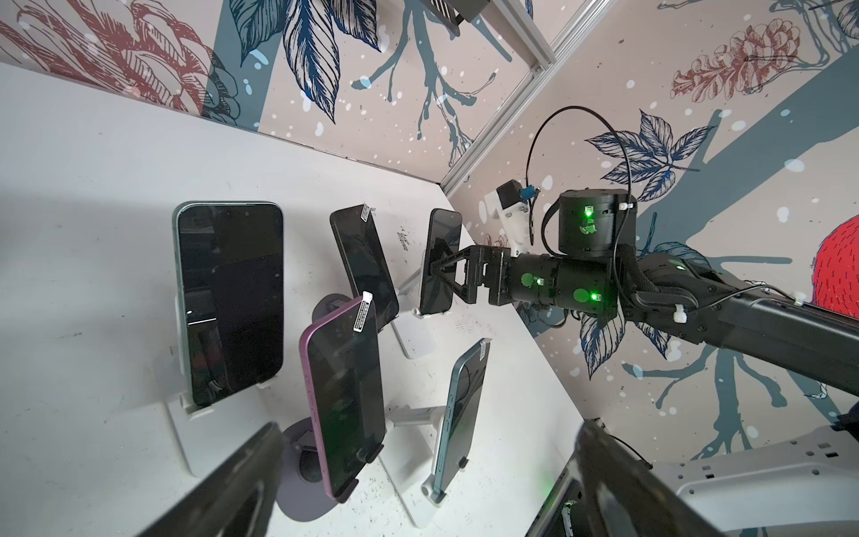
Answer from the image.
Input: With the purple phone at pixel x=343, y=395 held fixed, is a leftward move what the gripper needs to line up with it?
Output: Yes
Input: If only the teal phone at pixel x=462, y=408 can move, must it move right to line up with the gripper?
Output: No
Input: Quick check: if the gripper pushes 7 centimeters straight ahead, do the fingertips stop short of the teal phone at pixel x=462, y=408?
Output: Yes
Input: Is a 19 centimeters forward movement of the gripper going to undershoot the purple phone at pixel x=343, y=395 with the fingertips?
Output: No
